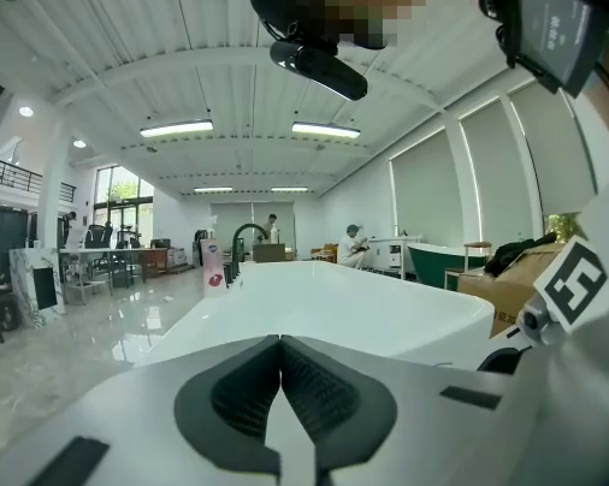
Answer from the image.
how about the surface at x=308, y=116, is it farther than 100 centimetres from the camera yes
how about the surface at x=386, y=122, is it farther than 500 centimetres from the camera no
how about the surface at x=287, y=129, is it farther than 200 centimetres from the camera yes
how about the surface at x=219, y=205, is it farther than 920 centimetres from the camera no
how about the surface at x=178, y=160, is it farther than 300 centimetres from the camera yes
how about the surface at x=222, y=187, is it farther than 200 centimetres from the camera yes
